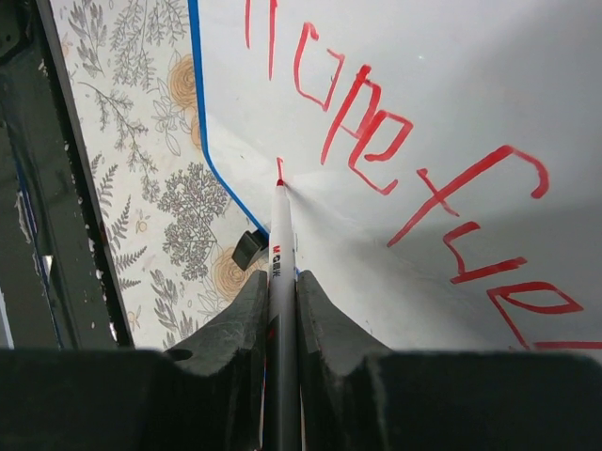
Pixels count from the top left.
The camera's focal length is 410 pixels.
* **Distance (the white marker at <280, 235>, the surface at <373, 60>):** 7.5 centimeters
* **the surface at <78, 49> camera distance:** 33.7 centimeters
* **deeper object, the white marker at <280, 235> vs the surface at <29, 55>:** the surface at <29, 55>
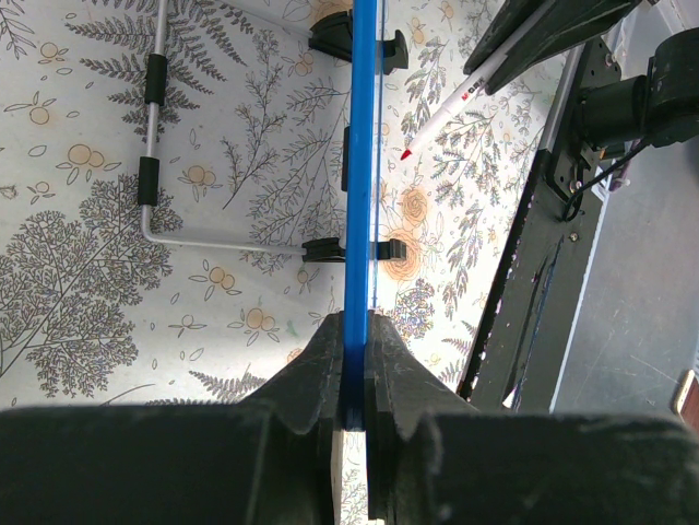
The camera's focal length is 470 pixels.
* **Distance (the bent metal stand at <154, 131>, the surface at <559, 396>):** 45.0 centimeters
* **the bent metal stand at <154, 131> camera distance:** 26.6 centimeters
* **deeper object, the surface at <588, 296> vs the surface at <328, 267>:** the surface at <588, 296>
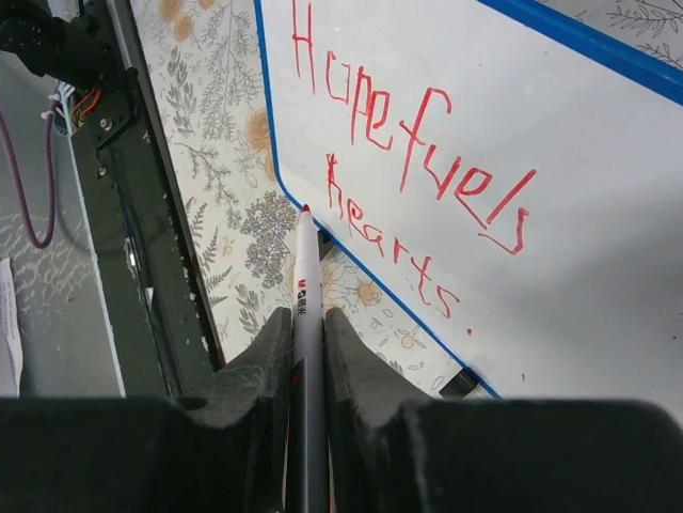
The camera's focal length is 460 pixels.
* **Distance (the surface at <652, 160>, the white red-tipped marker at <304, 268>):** 10.9 centimeters
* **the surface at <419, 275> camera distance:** 28.3 centimeters
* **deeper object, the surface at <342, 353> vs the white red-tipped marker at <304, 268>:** the white red-tipped marker at <304, 268>
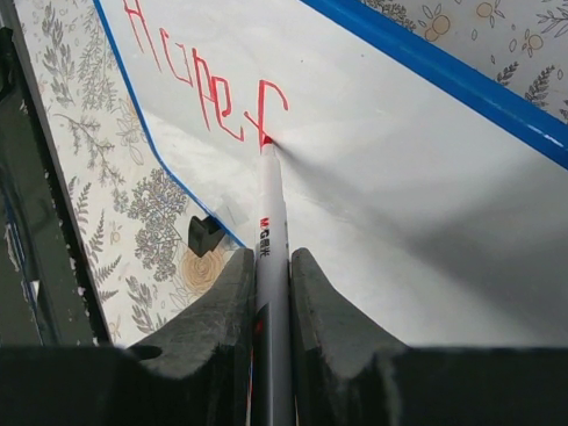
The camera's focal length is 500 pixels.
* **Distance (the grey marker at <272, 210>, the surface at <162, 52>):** 11.0 centimeters
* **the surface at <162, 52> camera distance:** 22.2 centimeters
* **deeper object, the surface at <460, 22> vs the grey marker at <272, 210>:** the surface at <460, 22>
